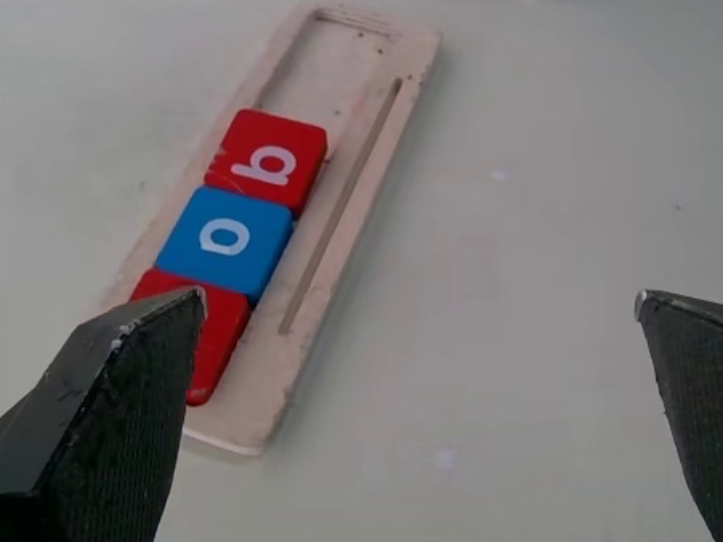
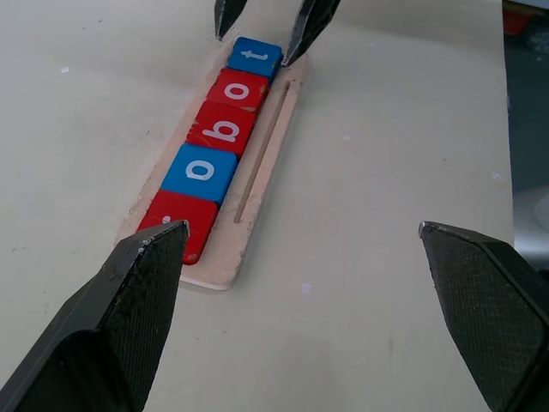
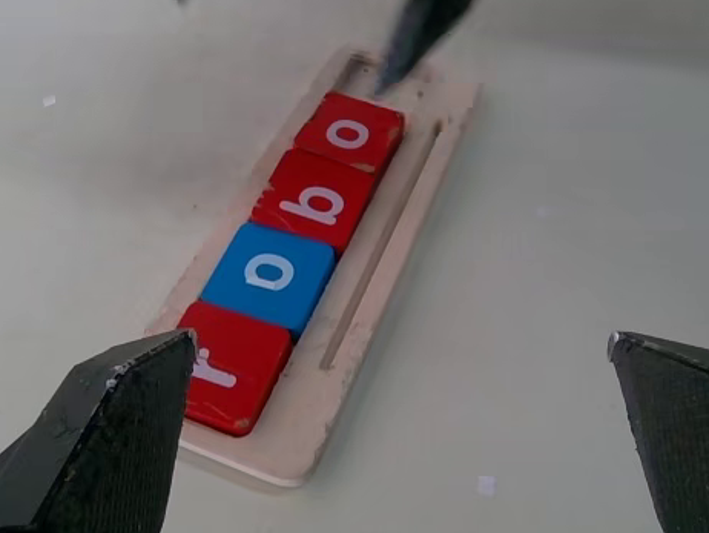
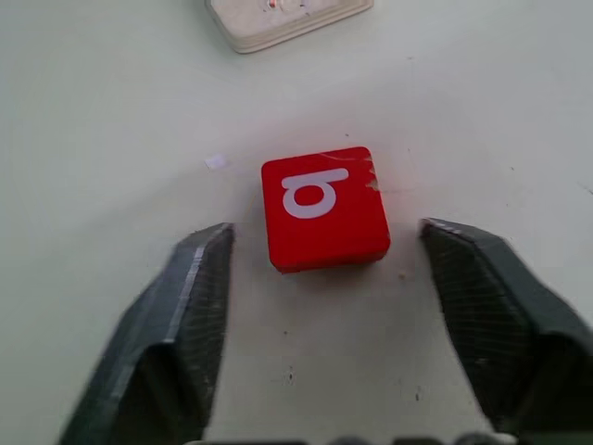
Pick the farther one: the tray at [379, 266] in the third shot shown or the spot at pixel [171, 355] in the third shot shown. The tray at [379, 266] in the third shot shown
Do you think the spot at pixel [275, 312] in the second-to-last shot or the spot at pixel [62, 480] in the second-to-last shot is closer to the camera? The spot at pixel [62, 480] in the second-to-last shot
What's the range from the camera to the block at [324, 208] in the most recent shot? ~9.8 cm
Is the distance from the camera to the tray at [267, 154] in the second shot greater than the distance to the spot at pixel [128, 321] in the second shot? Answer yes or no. Yes
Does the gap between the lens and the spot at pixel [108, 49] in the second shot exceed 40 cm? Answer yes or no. No
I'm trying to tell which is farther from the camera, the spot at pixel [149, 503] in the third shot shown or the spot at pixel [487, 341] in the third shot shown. The spot at pixel [487, 341] in the third shot shown
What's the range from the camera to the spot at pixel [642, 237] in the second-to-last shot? ~20.9 cm
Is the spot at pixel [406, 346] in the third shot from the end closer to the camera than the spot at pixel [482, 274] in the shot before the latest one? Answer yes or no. Yes
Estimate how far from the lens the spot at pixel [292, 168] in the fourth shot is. ~10.4 cm
